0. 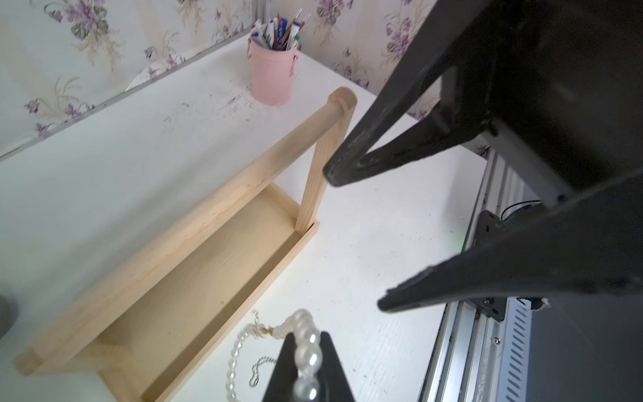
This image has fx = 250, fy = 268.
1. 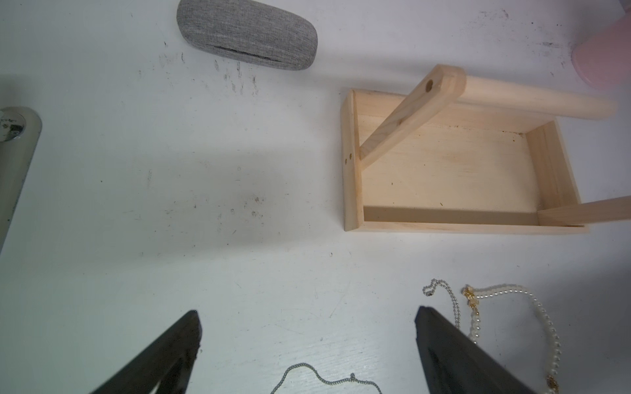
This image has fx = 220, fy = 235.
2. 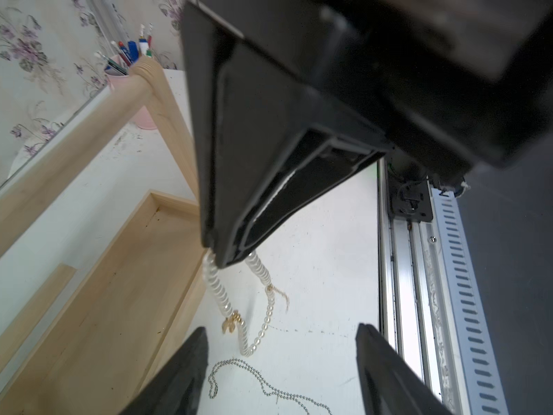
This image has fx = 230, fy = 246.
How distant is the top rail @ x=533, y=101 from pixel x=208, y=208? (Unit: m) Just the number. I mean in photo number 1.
0.276
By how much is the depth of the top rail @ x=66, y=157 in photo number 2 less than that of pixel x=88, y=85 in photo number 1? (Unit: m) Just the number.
0.089
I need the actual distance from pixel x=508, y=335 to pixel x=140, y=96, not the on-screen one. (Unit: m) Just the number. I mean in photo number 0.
0.789
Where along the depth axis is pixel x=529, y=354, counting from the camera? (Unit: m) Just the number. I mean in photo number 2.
0.276
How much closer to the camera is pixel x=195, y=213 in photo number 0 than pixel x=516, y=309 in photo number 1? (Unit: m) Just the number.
0.130
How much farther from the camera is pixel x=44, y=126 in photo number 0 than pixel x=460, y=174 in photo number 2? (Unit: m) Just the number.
0.360
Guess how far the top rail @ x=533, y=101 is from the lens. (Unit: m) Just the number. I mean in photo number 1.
0.144
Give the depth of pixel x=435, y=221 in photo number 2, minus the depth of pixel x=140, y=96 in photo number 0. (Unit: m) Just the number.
-0.117
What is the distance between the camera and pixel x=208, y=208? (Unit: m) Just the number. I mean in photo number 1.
0.229
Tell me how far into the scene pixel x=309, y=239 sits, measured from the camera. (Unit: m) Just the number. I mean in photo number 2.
0.377
